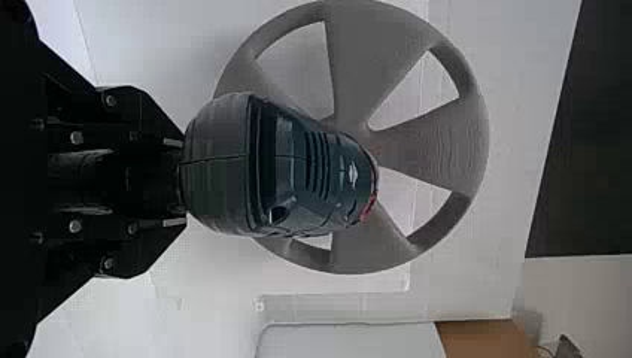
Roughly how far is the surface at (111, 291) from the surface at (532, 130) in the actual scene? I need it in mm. 1145 millimetres.
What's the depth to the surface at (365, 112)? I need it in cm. 32.0 centimetres.
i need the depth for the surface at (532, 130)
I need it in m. 0.993 metres.
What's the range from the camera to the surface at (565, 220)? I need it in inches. 45.1 inches.
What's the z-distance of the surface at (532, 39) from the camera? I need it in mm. 907 millimetres.
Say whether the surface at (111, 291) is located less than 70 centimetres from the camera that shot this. Yes.
